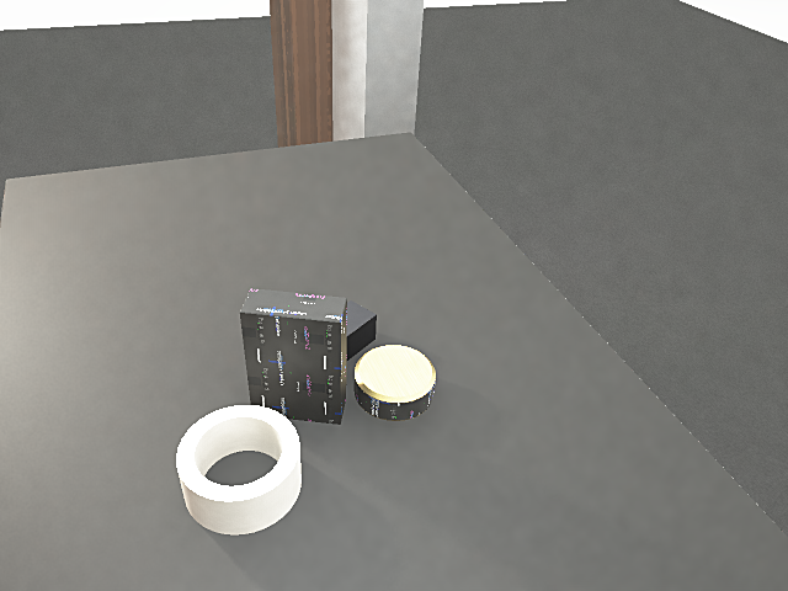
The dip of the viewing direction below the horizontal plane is 38°.
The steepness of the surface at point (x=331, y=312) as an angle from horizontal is 0°.
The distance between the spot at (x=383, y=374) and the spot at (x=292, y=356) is 0.108 metres.
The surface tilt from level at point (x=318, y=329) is 90°.
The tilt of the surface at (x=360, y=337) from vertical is 0°.
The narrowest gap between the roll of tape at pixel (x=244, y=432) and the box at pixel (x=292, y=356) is 0.028 metres.
